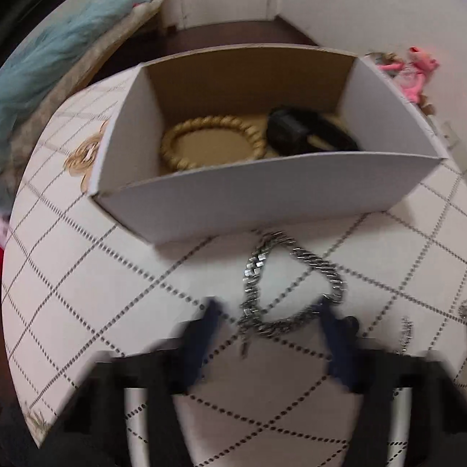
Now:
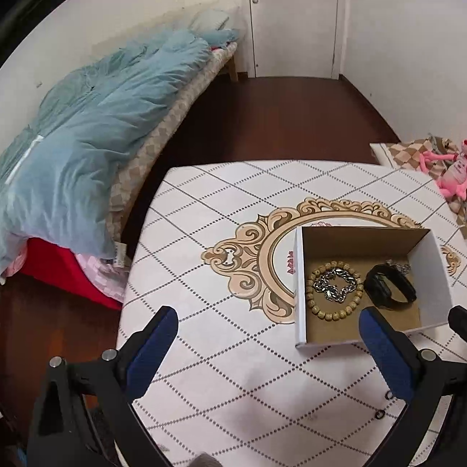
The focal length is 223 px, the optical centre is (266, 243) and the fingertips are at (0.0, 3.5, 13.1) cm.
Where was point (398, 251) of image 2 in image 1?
[320, 103]
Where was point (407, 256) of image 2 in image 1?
[336, 110]
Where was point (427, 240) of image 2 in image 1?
[356, 69]
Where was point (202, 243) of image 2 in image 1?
[67, 151]
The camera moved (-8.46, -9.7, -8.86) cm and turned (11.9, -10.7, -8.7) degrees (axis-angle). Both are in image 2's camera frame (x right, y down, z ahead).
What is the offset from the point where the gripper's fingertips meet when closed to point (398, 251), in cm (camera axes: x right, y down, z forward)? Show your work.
Same point in image 1: (320, 103)
Lens distortion: too large to triangulate
Estimated depth ≈ 26.7 cm
Right of the camera ≈ 18.1 cm
Down from the camera ≈ 1.1 cm
Offset = (right, down, depth) - fingertips = (18.1, 1.1, 26.7) - (0.0, 3.5, 13.1) = (18.1, -2.4, 13.6) cm
Between the fingers? no
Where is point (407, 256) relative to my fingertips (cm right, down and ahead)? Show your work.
Same point in image 1: (336, 110)
Lens distortion: too large to triangulate
Estimated depth ≈ 27.5 cm
Right of the camera ≈ 20.4 cm
Down from the camera ≈ 1.9 cm
Offset = (right, down, depth) - fingertips = (20.4, 1.9, 27.5) - (0.0, 3.5, 13.1) = (20.4, -1.6, 14.4) cm
Between the fingers? no
